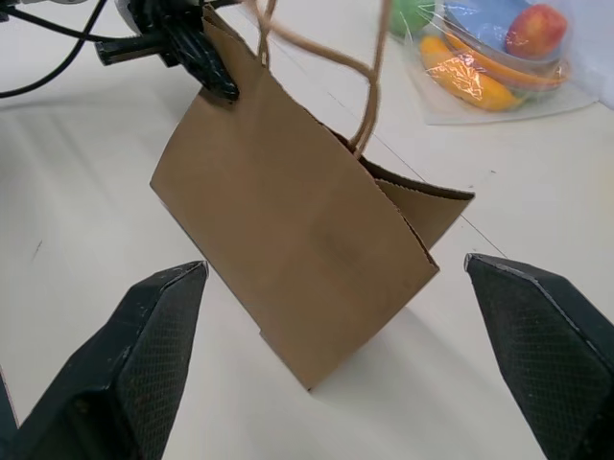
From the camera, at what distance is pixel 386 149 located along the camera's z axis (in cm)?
41.0

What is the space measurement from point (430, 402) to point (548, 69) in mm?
482

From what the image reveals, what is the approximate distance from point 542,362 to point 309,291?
6.06 inches

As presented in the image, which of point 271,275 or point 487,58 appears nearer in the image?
point 271,275

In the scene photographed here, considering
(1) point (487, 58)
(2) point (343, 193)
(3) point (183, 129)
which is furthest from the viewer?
(1) point (487, 58)

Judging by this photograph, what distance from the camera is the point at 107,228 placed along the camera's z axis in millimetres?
288

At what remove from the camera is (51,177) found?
0.309m

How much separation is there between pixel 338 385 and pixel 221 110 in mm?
188

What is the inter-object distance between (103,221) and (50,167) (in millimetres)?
78

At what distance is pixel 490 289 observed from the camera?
8.9 centimetres

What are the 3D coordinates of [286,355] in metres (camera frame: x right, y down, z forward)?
(-0.010, 0.081, 0.246)

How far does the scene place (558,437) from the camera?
0.219 feet

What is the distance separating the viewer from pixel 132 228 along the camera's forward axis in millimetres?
290

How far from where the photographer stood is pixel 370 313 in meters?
0.197

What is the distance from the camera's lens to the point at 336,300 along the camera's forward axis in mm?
208

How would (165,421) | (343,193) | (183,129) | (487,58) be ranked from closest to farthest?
(165,421), (343,193), (183,129), (487,58)

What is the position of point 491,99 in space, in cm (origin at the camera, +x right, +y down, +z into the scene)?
(24.0, -16.6, 47.6)

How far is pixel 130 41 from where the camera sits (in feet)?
0.830

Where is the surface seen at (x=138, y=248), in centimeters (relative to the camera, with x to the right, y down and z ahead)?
(-12.2, 1.4, 28.1)

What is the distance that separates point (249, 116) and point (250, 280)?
10.5 cm

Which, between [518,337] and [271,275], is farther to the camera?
[271,275]

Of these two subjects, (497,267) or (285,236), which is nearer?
(497,267)
